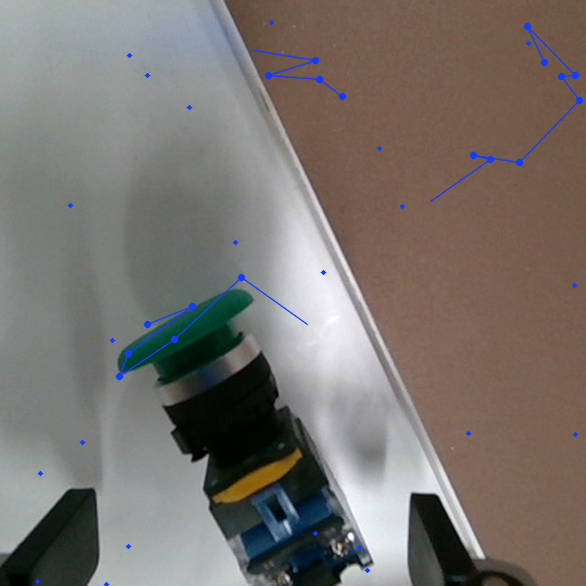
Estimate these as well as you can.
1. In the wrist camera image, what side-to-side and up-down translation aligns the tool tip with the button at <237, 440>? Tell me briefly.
Shift it 0.4 cm left and 2.8 cm up.
